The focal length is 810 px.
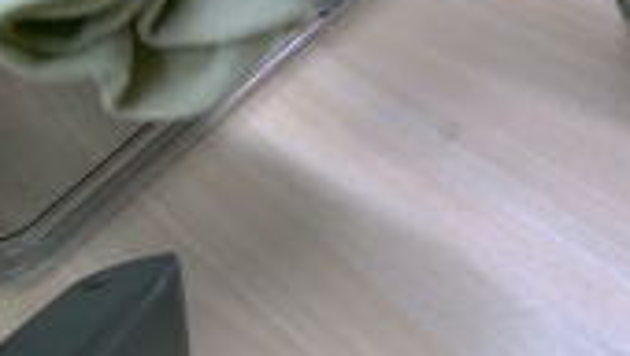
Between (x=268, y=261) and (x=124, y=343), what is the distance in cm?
12.2

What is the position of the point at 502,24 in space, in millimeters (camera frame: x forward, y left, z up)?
(220, -52, 42)

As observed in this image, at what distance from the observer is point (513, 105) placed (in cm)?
19.8

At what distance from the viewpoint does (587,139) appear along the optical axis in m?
0.181

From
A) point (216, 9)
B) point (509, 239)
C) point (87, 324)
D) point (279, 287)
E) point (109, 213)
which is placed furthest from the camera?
point (109, 213)

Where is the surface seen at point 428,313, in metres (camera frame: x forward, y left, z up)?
(0.171, -0.025, -0.029)

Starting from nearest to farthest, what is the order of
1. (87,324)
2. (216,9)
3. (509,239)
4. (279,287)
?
(87,324), (216,9), (509,239), (279,287)

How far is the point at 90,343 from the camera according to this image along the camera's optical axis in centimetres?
7.8

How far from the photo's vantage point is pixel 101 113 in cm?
28.2

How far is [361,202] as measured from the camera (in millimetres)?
201

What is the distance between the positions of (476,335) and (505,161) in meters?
0.047

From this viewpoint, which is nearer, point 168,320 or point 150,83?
point 168,320

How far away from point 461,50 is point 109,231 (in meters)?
0.112

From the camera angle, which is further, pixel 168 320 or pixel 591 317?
pixel 591 317

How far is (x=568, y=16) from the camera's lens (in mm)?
209

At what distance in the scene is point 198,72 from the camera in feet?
0.500

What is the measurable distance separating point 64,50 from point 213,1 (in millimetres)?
31

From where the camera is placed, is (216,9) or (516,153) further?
(516,153)

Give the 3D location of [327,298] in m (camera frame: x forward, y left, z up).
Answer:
(0.187, -0.003, -0.028)

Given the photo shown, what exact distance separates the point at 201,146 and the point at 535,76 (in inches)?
3.96

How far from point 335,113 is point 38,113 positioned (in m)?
0.123

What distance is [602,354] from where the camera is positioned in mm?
145

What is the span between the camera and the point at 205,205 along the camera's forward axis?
22.8 centimetres
